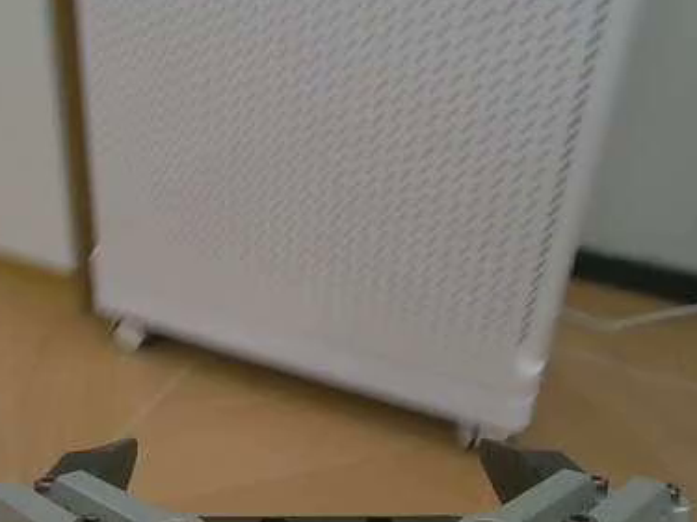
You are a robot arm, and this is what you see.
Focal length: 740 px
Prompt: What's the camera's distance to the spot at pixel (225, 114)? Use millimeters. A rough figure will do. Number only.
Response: 771

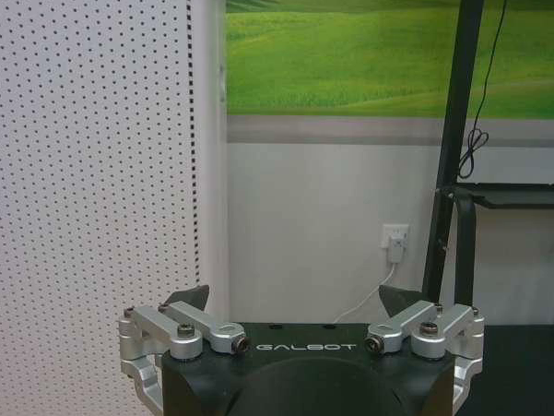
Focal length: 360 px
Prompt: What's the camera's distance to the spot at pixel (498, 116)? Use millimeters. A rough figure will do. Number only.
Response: 1107

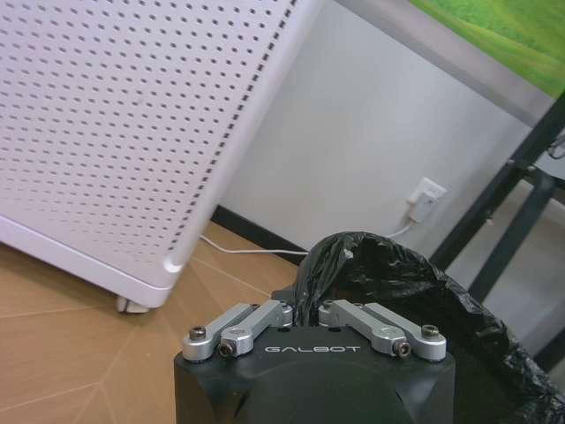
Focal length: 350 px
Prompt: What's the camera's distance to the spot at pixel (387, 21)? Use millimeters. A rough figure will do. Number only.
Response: 873

